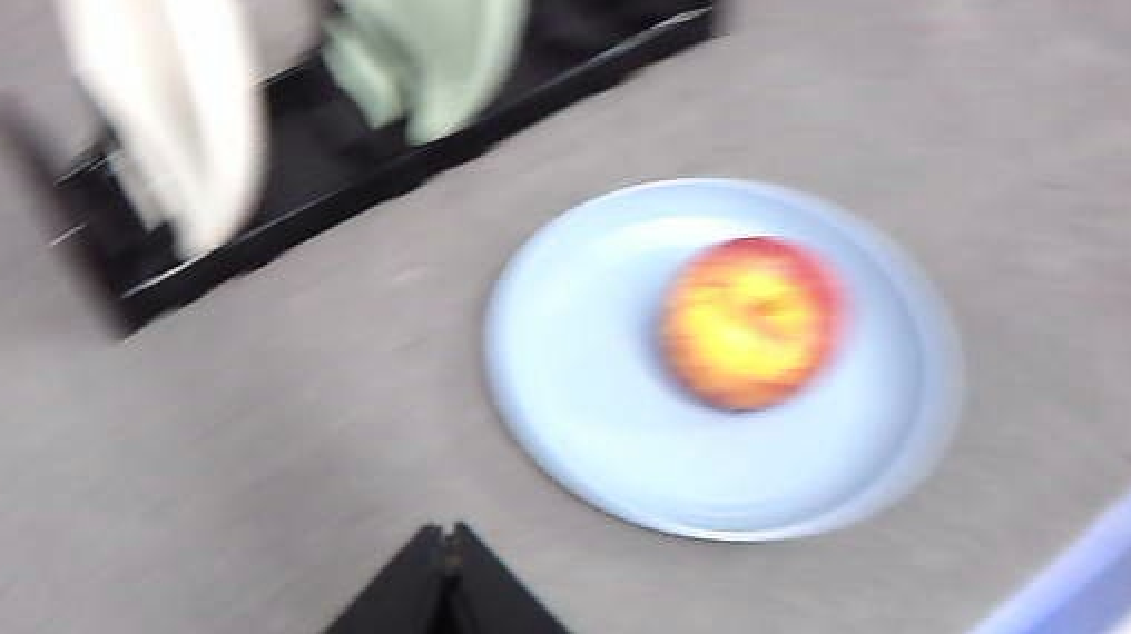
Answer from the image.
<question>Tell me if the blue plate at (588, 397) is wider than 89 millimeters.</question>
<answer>Yes</answer>
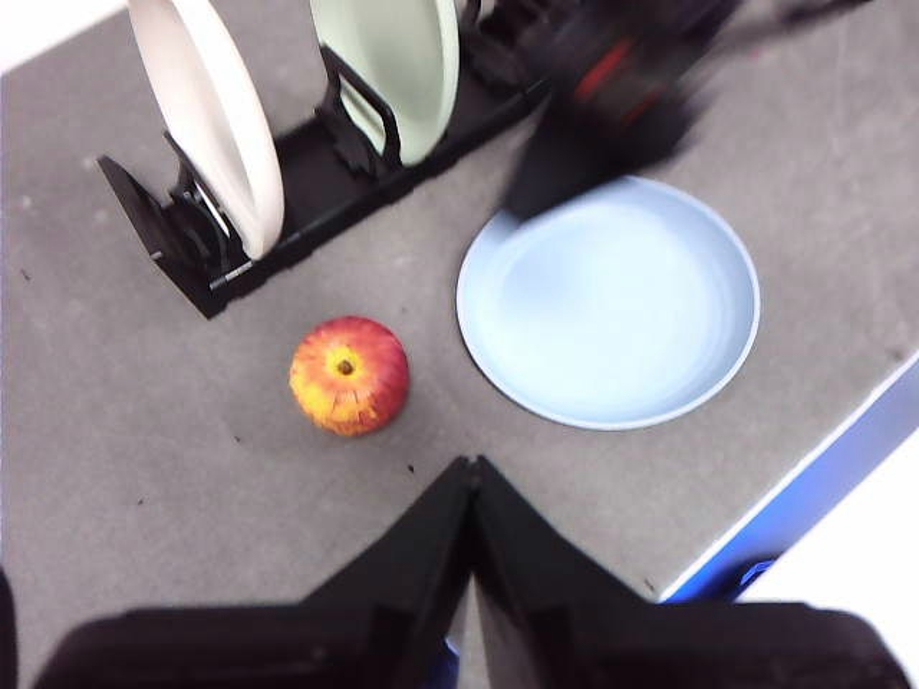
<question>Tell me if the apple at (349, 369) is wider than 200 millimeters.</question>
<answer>No</answer>
